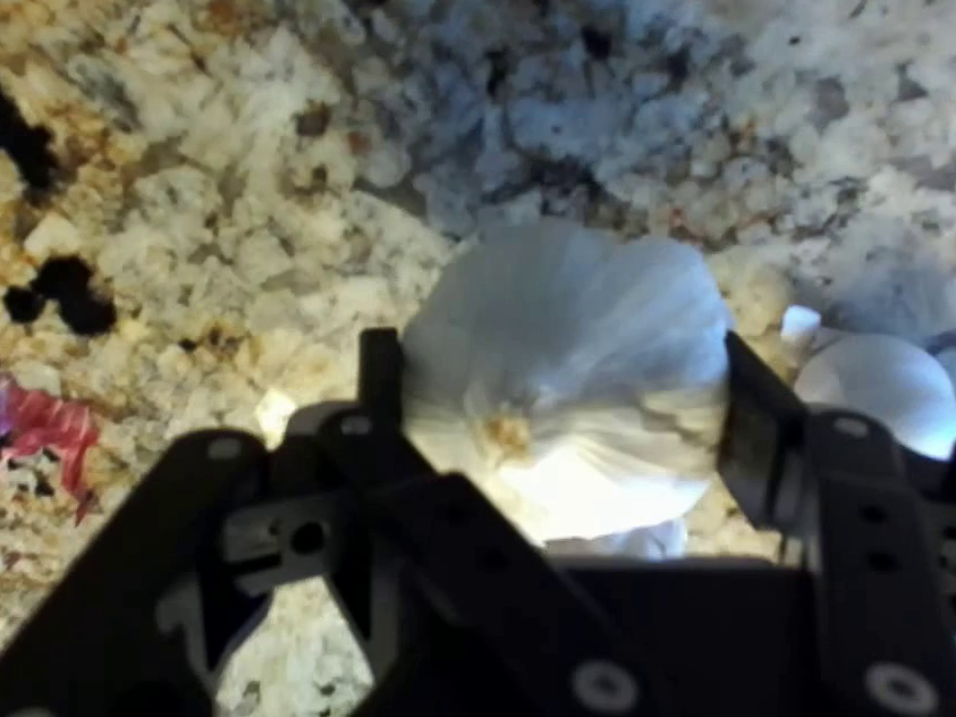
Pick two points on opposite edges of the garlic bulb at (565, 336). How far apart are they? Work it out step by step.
Actual size ~ 5.6 cm
Opposite edges: (555, 540), (572, 224)
Size in the image = sqrt((572 - 555)**2 + (540 - 224)**2) = 316 px
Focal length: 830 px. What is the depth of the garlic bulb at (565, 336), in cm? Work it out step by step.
Depth = focal length * actual size / size in the image = 830 * 5.6 / 316 = 14.7 cm
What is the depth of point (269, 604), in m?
0.123
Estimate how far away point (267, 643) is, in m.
0.250
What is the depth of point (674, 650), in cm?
8.3
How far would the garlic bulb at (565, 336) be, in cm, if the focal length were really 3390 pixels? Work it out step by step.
Depth = focal length * actual size / size in the image = 3390 * 5.6 / 316 = 60.1 cm
